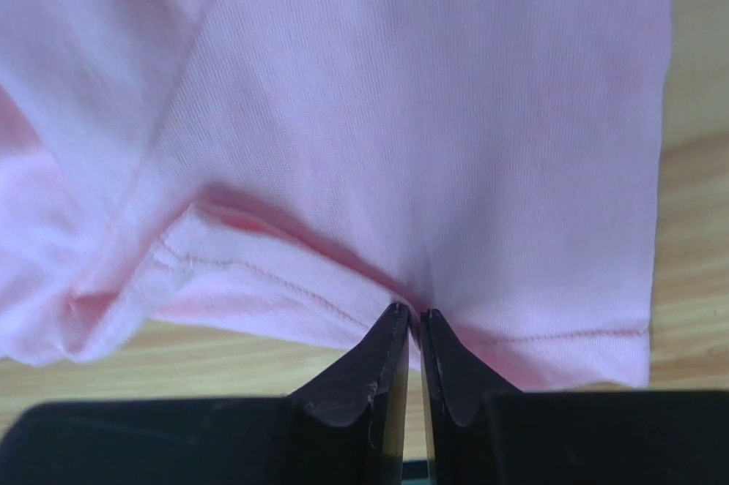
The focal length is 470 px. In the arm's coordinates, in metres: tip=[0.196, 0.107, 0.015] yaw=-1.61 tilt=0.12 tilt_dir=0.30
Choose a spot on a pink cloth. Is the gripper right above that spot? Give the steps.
Pink cloth: pixel (249, 165)
Going straight down, the gripper lands at: (413, 300)
Gap right in the image ≈ -0.041 m
Gap up in the image ≈ 0.051 m
Image right, in the arm's axes = (cos(yaw), sin(yaw)) = (cos(-1.61), sin(-1.61)) = (-0.039, -0.999)
Image up, in the arm's axes = (-sin(yaw), cos(yaw)) = (0.999, -0.039)
Move = gap right · image right + gap up · image up = -0.041 · (-0.039, -0.999) + 0.051 · (0.999, -0.039) = (0.053, 0.039) m
New position = tip + move = (0.196, 0.107) + (0.053, 0.039) = (0.249, 0.146) m
Distance to move = √(0.053² + 0.039²) = 0.066 m
Lined up (within 0.02 m)? 0.066 ≥ 0.02, so no
